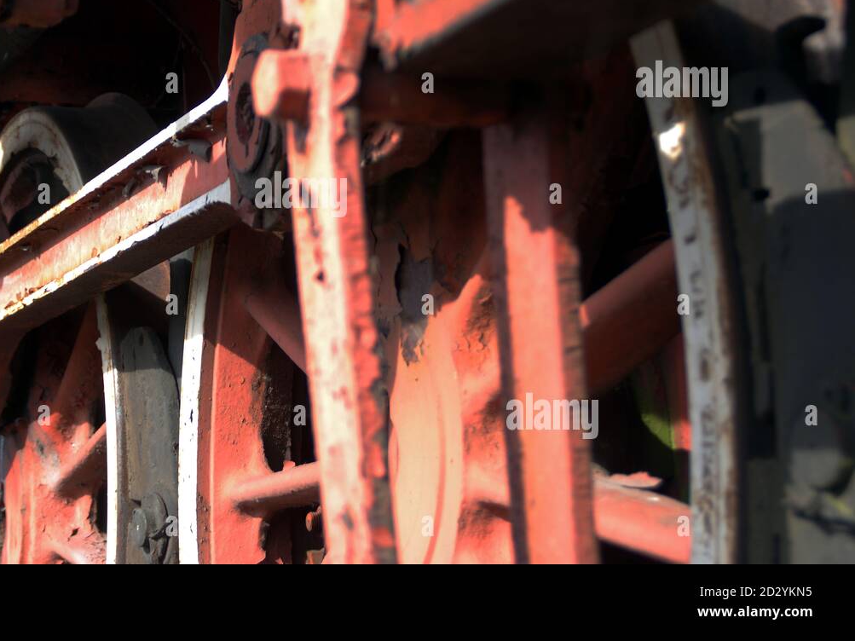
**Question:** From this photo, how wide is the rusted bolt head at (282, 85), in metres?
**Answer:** 0.073m

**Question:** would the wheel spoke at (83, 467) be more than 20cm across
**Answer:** no

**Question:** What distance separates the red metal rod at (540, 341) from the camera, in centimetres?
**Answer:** 221.8cm

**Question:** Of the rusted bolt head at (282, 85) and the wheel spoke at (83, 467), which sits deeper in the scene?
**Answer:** the wheel spoke

